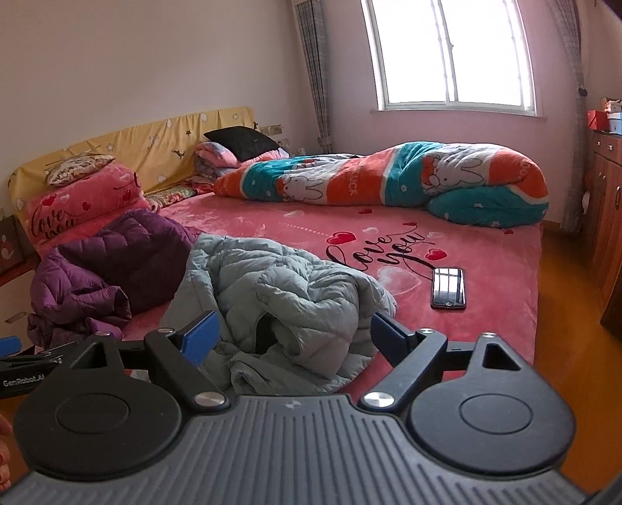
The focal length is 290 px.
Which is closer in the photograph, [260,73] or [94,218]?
[94,218]

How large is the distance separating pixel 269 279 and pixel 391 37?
7.649 ft

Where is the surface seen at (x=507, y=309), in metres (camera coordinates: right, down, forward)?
(0.333, 0.087, 0.393)

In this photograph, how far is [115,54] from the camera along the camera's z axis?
3.841 feet

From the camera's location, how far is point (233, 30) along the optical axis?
1.675 meters

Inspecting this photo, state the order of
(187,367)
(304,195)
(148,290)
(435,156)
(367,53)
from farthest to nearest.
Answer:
(367,53) > (304,195) > (435,156) > (148,290) > (187,367)

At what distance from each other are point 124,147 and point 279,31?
1.655m

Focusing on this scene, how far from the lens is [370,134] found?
7.284ft

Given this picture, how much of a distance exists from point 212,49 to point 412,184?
1827 millimetres

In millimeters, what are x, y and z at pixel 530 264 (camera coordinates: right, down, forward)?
(499, 15, 507)

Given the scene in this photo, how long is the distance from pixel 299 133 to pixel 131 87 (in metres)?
1.517

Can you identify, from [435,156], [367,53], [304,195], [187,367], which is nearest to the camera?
[187,367]

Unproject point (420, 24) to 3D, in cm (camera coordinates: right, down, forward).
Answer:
(85.2, -176.2, 152.6)

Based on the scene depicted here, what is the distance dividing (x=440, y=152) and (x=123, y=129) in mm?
1741

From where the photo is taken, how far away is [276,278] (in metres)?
0.361

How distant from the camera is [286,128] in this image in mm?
2336

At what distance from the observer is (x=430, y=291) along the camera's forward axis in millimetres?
482

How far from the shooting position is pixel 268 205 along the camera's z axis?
1142 millimetres

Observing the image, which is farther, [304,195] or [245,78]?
[245,78]

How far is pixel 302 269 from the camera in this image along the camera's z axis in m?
0.394

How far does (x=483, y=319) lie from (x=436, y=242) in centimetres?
30.2

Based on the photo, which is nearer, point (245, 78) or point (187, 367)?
point (187, 367)

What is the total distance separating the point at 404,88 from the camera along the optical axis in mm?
1899
